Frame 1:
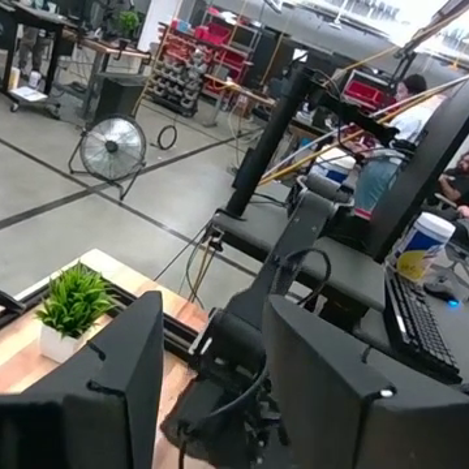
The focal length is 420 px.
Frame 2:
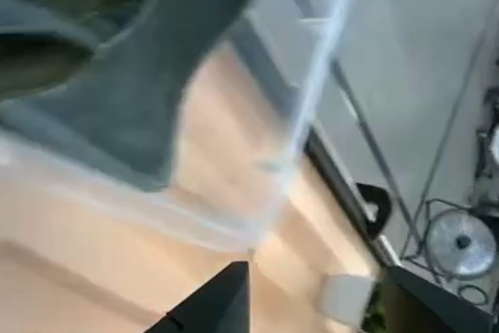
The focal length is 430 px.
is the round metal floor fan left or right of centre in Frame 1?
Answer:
left
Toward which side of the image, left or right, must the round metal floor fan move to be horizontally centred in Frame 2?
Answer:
left
